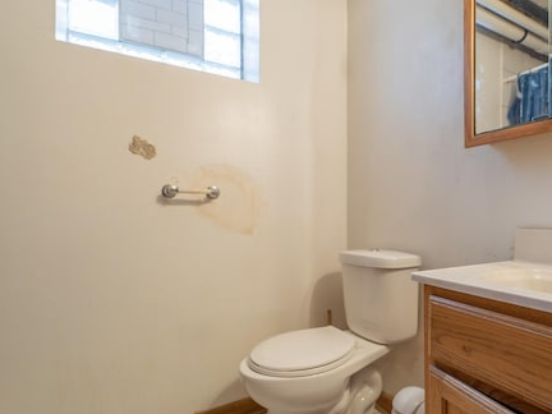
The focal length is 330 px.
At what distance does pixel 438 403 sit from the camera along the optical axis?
69 cm

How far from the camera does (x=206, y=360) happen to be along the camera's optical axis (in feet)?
4.82

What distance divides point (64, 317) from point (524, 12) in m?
1.85

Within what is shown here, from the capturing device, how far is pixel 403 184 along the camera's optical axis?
1.38 metres

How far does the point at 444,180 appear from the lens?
1.19m

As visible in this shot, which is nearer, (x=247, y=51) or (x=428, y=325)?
(x=428, y=325)

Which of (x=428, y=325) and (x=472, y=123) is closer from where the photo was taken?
(x=428, y=325)

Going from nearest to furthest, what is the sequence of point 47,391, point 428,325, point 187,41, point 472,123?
point 428,325 < point 472,123 < point 47,391 < point 187,41

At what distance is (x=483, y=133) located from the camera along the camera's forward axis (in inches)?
38.7

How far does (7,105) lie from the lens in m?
1.23

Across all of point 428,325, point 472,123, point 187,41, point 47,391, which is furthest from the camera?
point 187,41

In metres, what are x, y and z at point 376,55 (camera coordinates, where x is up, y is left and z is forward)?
(0.74, -0.50, 1.56)

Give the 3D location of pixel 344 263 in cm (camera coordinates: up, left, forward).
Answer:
(-25, -31, 140)

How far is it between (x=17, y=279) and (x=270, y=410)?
96 cm

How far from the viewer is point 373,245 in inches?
61.1

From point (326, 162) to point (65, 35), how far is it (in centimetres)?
118

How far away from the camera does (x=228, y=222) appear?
151cm

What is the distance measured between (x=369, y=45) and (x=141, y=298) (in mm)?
1558

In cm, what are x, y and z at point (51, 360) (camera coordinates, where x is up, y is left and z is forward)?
(-54, 77, 126)

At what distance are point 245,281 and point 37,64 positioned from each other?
3.65 ft

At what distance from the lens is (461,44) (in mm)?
1113

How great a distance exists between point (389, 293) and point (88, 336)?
113 centimetres

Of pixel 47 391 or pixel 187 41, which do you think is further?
pixel 187 41
